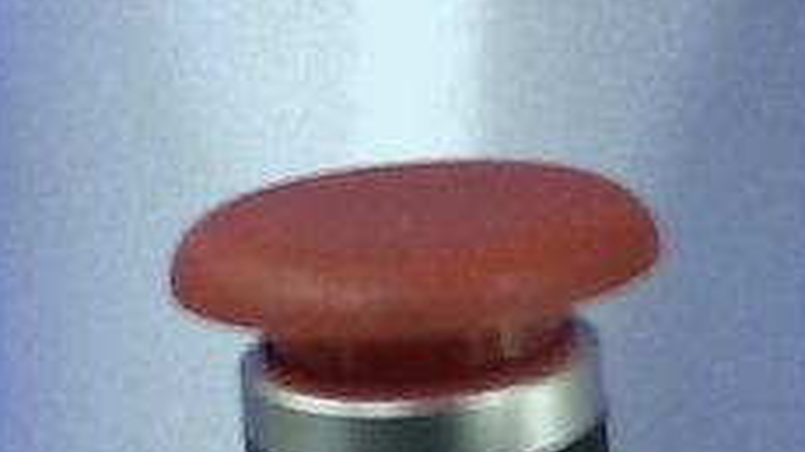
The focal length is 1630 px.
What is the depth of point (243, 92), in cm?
30.7
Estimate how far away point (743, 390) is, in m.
0.316
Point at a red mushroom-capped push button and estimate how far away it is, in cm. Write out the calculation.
Position in the image: (383, 278)
Edges: (186, 306), (661, 242)
Apparent size = √((661 − 186)² + (306 − 242)²) = 479 px
Physical size ≈ 4.5 cm
Distance from the camera = focal length × physical size / apparent size = 1630 × 4.5 / 479 = 15.3 cm
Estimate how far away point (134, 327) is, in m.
0.308
